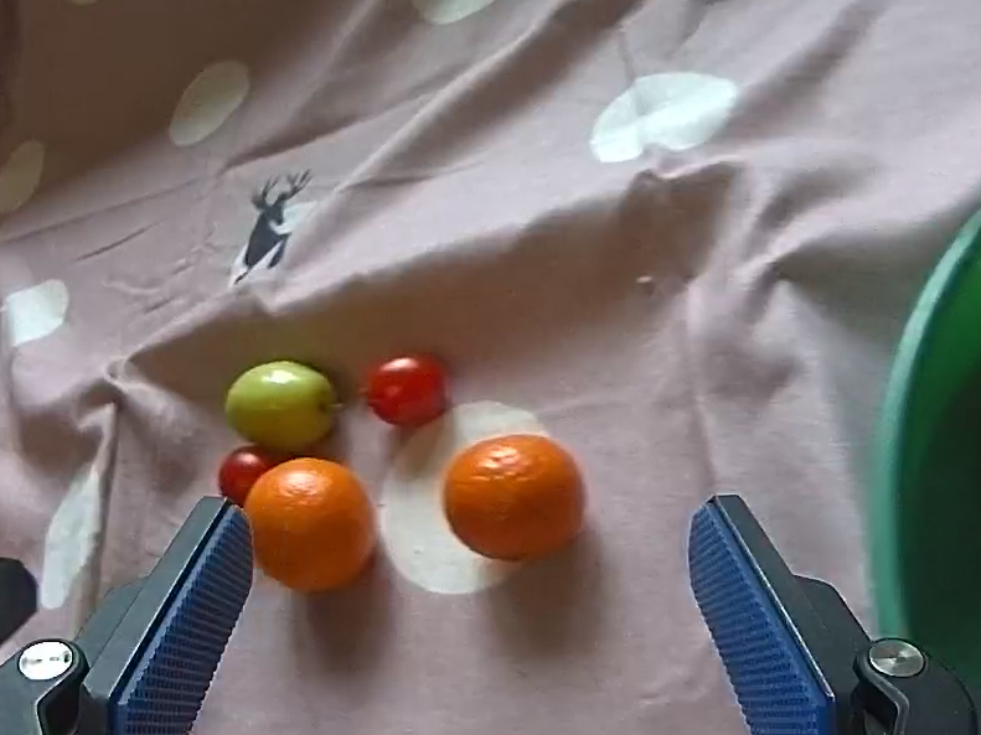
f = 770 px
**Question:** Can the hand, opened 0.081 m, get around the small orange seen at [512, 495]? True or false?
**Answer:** True.

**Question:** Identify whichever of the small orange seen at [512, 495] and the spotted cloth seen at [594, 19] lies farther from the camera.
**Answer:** spotted cloth

